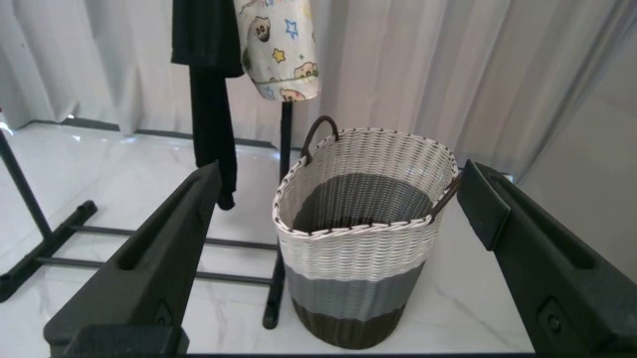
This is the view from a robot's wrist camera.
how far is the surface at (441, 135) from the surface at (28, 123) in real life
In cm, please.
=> 204.3 centimetres.
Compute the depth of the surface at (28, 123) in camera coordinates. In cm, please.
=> 158.8 centimetres.
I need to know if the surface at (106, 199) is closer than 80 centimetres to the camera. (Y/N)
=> N.
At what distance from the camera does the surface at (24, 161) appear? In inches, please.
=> 52.2 inches.
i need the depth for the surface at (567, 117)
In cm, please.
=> 115.6 centimetres.
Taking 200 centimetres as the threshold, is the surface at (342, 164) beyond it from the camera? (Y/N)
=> N.
